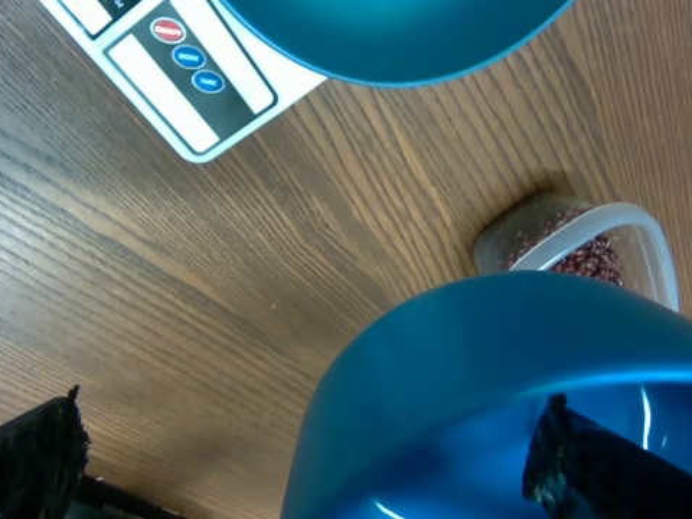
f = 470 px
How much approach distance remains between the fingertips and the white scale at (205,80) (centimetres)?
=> Still 17.8 cm.
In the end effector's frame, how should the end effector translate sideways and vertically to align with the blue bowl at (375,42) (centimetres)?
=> Move 2.5 cm right and 6.8 cm up.
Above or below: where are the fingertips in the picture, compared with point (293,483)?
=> In the picture, the fingertips are above point (293,483).
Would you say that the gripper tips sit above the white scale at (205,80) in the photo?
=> No.
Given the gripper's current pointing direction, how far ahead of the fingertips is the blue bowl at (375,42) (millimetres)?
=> Around 136 mm forward.
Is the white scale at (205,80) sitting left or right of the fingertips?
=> Left, judging by the image.
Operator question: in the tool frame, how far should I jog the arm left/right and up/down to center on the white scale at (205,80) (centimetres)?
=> Go 5.4 cm left and 5.0 cm up.
